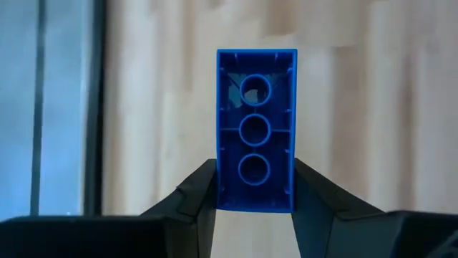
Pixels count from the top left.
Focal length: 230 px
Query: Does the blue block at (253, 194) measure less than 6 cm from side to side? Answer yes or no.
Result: yes
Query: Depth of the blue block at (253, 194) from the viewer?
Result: Roughly 9.6 cm from the viewpoint.
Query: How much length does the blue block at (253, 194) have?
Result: About 6.4 cm, I think.
